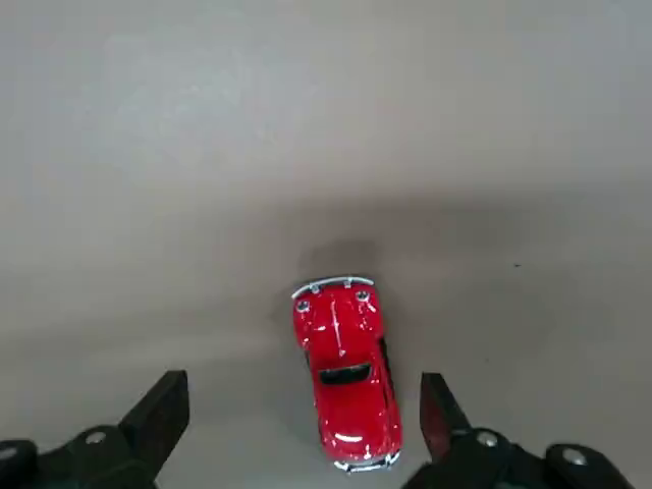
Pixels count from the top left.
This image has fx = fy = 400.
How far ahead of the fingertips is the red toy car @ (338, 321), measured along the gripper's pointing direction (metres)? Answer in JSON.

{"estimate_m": 0.042}

